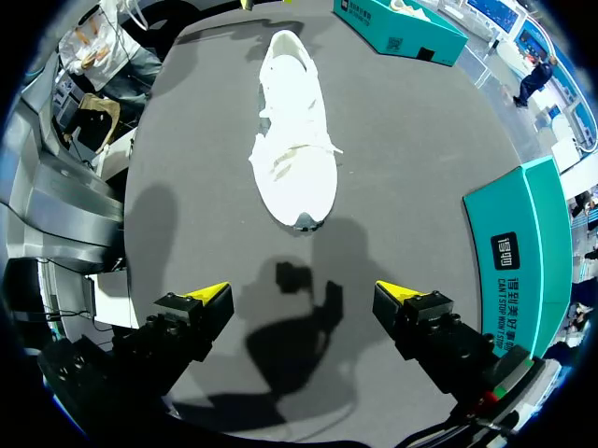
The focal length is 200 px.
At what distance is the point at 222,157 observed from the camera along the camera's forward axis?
0.286 metres

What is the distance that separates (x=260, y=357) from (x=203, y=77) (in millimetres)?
563

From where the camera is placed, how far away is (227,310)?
0.319 feet

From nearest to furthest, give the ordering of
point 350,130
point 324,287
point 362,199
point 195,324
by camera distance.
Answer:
1. point 195,324
2. point 324,287
3. point 362,199
4. point 350,130

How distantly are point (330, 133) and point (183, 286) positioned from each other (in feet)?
1.060

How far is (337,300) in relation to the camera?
0.774ft

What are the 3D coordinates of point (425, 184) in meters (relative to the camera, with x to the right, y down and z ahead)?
(0.194, -0.048, 0.269)

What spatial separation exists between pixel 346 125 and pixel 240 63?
30.7 centimetres

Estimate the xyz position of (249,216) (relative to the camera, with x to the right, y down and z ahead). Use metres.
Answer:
(-0.073, 0.002, 0.263)

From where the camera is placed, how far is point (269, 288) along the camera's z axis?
24.1 centimetres

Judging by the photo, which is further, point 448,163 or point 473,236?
point 448,163

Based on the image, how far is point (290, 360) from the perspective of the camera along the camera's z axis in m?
0.216

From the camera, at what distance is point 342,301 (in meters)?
0.235

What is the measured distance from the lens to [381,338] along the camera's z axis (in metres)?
0.220

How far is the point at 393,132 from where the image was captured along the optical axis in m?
0.292

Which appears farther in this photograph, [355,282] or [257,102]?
[257,102]

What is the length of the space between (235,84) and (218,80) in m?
0.057

